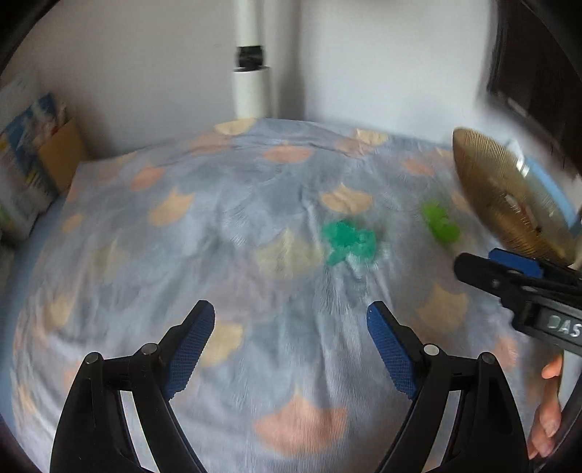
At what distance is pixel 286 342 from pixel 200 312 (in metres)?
0.07

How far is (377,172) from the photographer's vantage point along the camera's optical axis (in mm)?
256

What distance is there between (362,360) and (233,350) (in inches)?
3.45

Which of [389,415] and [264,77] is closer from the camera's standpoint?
[389,415]

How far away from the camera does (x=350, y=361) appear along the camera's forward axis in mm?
131

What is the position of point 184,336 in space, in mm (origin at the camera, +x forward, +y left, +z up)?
(75, 41, -36)

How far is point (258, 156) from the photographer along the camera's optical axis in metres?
0.24

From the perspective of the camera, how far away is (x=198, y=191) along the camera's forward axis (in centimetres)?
21.4

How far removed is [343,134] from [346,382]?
0.935 feet

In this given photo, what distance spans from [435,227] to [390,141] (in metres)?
0.17

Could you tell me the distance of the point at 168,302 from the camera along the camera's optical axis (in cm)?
15.4

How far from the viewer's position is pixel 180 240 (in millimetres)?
189

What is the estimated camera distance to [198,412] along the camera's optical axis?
0.11 meters

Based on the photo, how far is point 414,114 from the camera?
0.997 feet

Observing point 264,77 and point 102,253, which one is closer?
point 102,253

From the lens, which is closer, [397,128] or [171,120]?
[171,120]

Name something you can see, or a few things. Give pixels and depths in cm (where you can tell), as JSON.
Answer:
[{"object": "lime-green toy", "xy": [440, 220], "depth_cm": 18.3}, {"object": "teal toy", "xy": [347, 242], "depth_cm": 17.7}, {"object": "white pipe", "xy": [251, 73], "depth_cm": 19.4}, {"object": "patterned bedspread", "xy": [218, 237], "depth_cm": 18.9}, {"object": "ribbed golden basket", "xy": [506, 193]}]

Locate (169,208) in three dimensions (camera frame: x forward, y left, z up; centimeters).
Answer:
(21.3, 12.7, 3.7)
